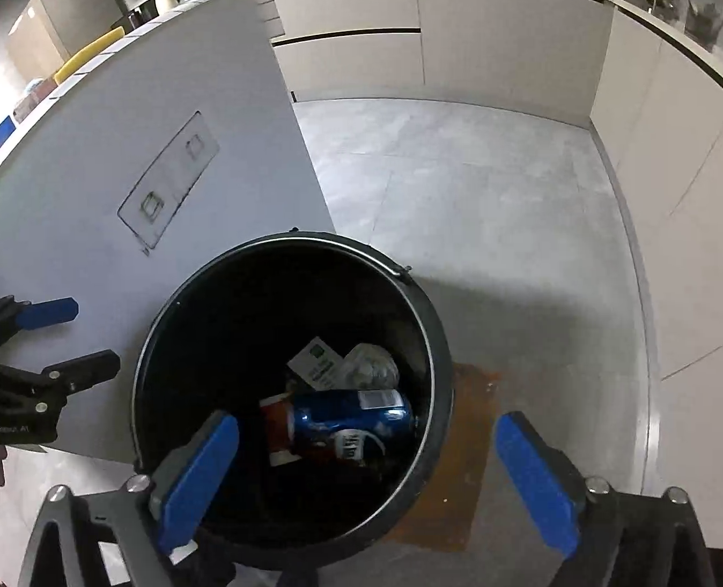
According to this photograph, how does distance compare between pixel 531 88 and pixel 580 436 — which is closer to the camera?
pixel 580 436

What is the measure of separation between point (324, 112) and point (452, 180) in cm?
84.9

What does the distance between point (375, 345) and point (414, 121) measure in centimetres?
138.7

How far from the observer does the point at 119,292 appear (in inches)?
11.73

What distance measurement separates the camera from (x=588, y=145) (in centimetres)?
118.4

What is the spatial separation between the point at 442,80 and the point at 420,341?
162.4 centimetres

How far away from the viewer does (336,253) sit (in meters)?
0.237

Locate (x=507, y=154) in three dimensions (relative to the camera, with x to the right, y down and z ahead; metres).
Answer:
(0.599, -0.592, 1.197)

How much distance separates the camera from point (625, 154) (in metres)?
0.868

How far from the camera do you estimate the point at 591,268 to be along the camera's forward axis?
0.892 m

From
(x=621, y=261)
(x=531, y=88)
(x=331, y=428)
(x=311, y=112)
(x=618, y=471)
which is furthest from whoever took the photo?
(x=311, y=112)

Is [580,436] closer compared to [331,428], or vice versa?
[331,428]

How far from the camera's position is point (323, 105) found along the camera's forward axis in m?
1.604

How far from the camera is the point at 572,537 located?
4.8cm

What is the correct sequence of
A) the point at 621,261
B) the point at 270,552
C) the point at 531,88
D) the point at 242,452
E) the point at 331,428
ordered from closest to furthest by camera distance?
the point at 270,552
the point at 331,428
the point at 242,452
the point at 621,261
the point at 531,88

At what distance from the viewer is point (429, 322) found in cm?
20.0

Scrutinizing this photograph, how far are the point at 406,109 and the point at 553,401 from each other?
1434mm

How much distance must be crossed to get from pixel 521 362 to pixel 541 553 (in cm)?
53.1

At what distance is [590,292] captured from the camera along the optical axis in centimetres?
85.4

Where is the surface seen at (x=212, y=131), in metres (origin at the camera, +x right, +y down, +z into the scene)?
(-0.209, -0.233, 0.393)

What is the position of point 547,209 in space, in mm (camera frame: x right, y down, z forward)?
(665, -317, 1030)

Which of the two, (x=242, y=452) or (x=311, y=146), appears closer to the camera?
(x=242, y=452)

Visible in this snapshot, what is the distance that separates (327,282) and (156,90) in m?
0.303
